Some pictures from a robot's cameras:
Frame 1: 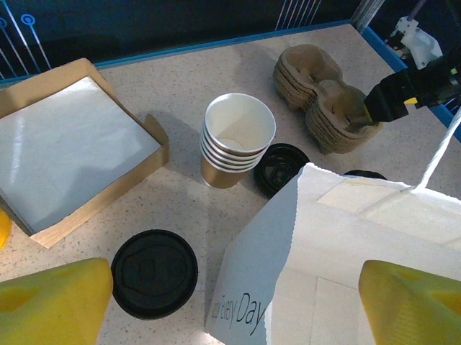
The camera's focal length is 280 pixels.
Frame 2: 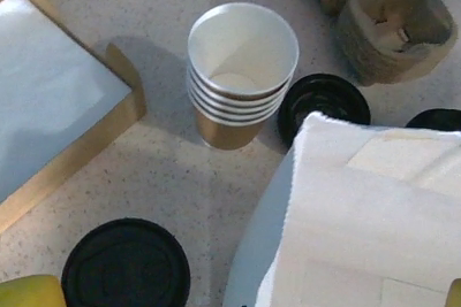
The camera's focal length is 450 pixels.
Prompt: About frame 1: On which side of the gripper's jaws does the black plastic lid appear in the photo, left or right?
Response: left

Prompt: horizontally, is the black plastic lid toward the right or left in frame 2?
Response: left

